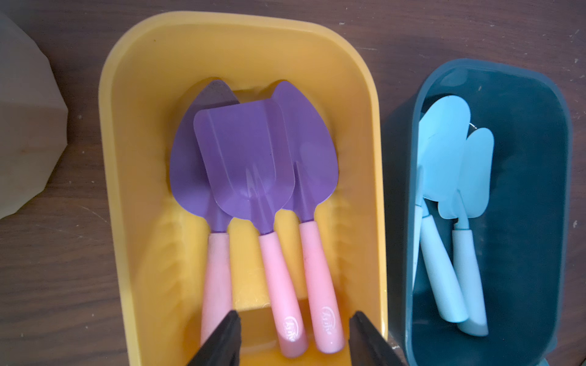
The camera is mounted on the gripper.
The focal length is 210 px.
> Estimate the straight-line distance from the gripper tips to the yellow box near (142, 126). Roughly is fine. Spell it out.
fourteen centimetres
